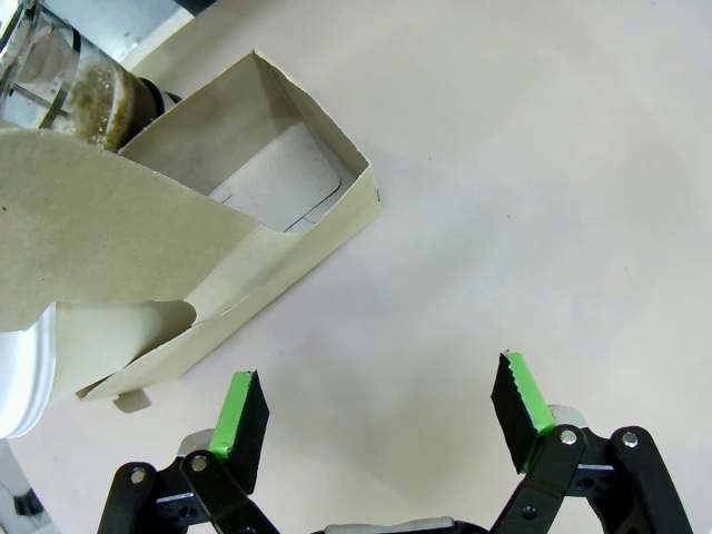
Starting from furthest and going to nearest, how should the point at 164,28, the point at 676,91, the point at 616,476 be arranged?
the point at 164,28, the point at 676,91, the point at 616,476

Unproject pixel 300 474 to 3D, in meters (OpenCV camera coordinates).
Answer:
(-0.036, 0.132, 0.240)

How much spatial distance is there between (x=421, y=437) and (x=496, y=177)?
0.166m

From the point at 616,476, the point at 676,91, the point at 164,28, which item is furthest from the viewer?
the point at 164,28

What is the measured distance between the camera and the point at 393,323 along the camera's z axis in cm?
23.8

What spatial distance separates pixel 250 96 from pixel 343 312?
0.135 metres

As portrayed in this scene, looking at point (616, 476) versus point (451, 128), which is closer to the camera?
point (616, 476)

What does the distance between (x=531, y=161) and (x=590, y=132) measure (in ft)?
0.169

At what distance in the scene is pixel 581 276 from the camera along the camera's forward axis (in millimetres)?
223

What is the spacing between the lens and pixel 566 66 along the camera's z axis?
0.755 ft

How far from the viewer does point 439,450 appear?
22.9cm

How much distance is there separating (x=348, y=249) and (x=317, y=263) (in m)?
0.021

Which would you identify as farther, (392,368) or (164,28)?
(164,28)

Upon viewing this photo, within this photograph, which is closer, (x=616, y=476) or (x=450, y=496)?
(x=616, y=476)

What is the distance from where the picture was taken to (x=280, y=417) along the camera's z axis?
0.801 feet

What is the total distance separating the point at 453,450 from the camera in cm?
22.8

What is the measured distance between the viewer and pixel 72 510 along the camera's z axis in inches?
10.52

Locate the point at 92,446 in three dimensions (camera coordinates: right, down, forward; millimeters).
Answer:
(-220, 146, 265)

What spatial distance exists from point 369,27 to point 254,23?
0.299ft

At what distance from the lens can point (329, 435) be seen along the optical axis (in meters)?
0.239

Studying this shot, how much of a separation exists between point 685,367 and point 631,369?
0.166ft

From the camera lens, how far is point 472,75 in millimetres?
239

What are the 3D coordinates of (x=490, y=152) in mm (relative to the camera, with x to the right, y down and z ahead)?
(84, -75, 235)
